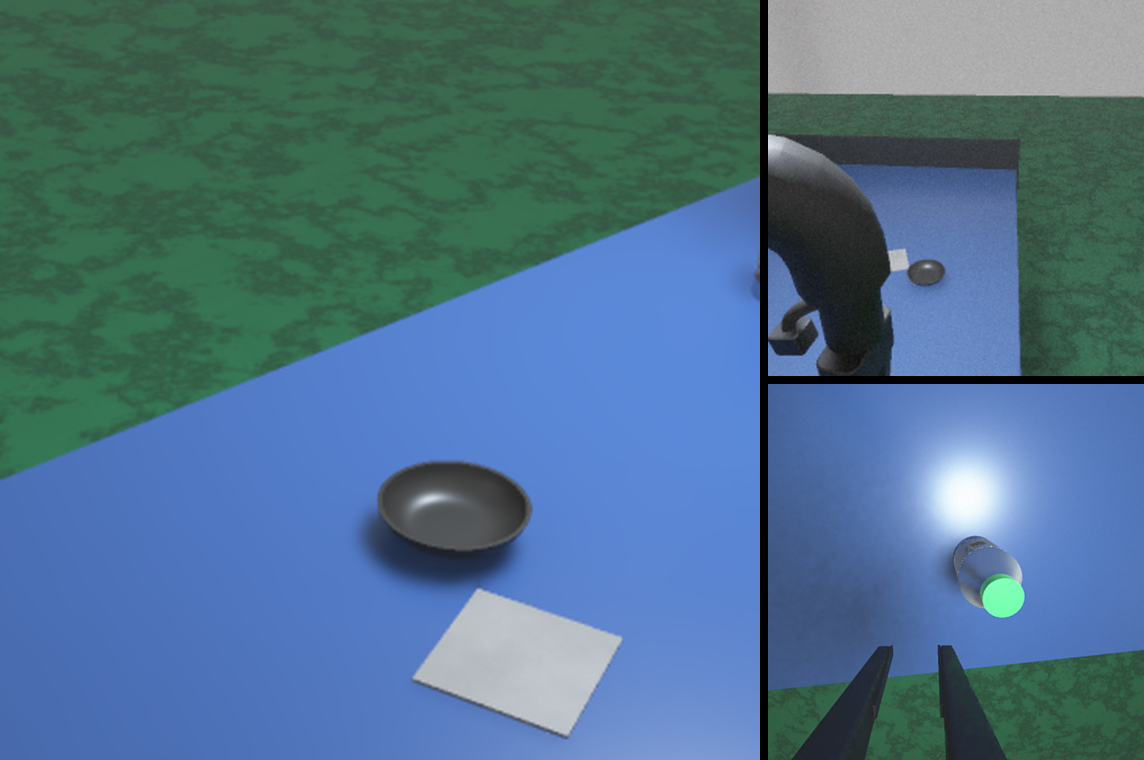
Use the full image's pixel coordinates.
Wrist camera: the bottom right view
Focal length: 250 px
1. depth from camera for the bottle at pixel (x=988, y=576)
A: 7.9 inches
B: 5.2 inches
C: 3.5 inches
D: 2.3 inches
A
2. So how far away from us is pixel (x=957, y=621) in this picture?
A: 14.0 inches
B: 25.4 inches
A
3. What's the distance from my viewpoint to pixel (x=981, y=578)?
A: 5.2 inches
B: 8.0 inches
B
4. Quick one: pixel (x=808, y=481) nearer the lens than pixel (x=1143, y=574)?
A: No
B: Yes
B
